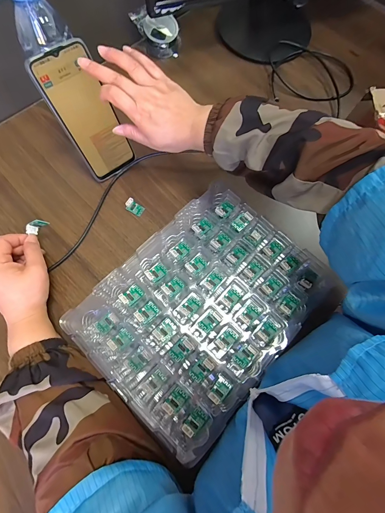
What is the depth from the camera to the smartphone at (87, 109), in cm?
35.9
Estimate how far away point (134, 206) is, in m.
0.394
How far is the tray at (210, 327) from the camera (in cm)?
33.1
